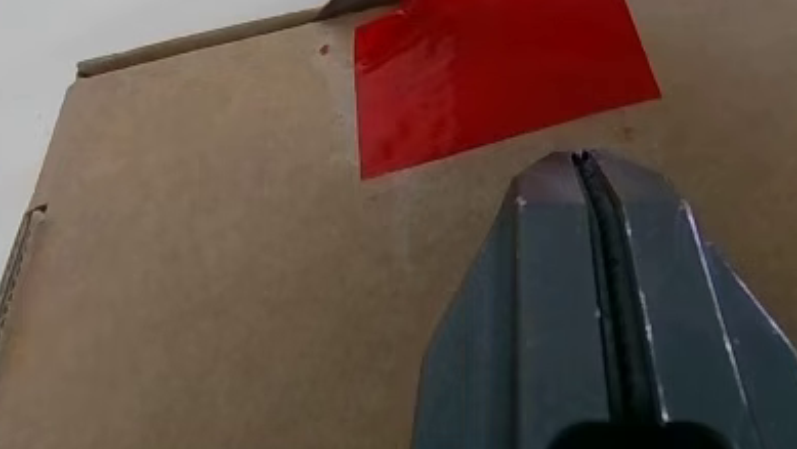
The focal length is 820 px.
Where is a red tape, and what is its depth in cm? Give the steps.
Pixel: (505, 44)
Edge pixels: (354, 87), (631, 10)
Apparent span = √((631 - 354)² + (87 - 10)²) = 288 px
True span ≈ 4.4 cm
Depth = focal length × true span / apparent span = 820 × 4.4 / 288 = 12.5 cm
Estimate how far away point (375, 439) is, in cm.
9.0
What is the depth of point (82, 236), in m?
0.118
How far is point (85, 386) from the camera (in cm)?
10.2
